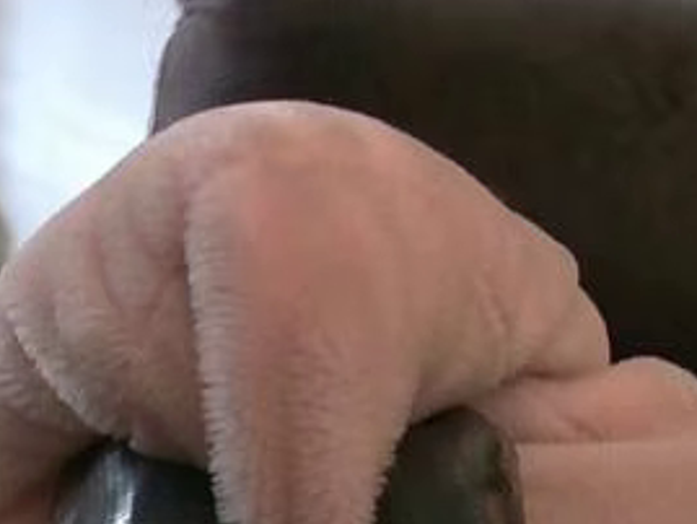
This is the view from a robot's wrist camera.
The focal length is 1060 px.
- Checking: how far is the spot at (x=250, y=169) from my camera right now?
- Roughly 7.4 centimetres.
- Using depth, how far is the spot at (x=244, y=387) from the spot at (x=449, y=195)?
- Roughly 3.6 centimetres in a straight line.
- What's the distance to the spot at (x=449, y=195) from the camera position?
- It's roughly 9.5 centimetres from the lens.
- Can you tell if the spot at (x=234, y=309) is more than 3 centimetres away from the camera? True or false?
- True.
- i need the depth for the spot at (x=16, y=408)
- About 8.4 centimetres.
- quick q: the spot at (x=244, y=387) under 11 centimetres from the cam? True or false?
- True.
